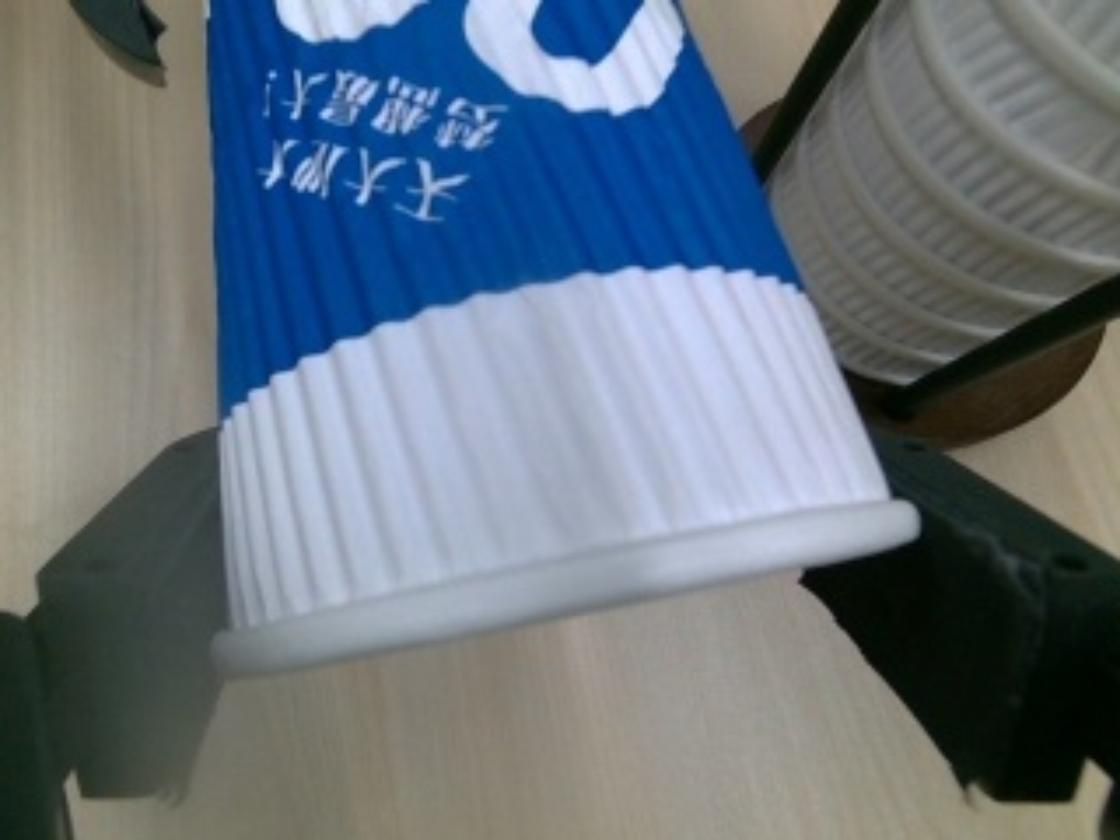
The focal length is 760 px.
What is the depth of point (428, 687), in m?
0.180
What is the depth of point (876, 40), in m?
0.138
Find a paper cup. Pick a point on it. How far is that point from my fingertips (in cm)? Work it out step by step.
Where the fingertips would meet: pixel (527, 463), depth ≈ 11.2 cm
Paper cup: pixel (544, 435), depth ≈ 5.2 cm
Ahead = object depth - fingertip depth = 5.2 - 11.2 = -6.0 cm
Right of the fingertips ≈ -0.4 cm
Down from the fingertips ≈ -0.5 cm
Total distance = sqrt(ahead^2 + right^2 + down^2) = sqrt((-6.0)^2 + (-0.4)^2 + (-0.5)^2) = 6.0 cm
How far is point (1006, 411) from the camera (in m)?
0.186
